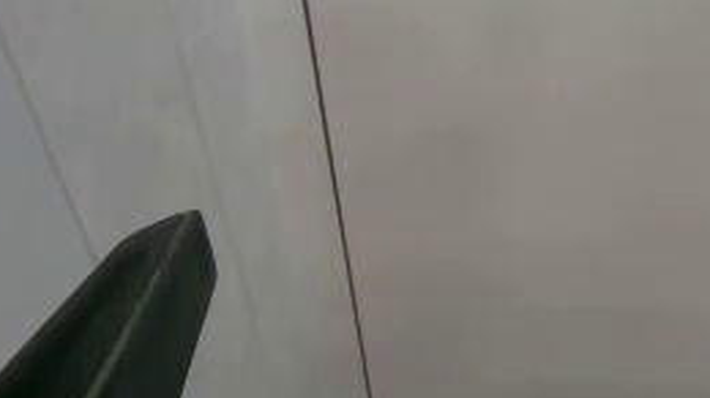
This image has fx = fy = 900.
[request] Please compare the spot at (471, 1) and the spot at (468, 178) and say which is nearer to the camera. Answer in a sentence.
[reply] Measured from the camera, the closer of the spot at (471, 1) and the spot at (468, 178) is the spot at (471, 1).
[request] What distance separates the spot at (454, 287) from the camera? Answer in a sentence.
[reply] The distance from the camera to the spot at (454, 287) is 56.4 centimeters.
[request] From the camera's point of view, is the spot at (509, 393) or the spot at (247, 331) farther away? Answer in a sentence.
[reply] When the spot at (247, 331) and the spot at (509, 393) are compared by camera distance, the farther is the spot at (509, 393).
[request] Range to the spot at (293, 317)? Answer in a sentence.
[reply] The image puts the spot at (293, 317) at a depth of 55.2 centimeters.
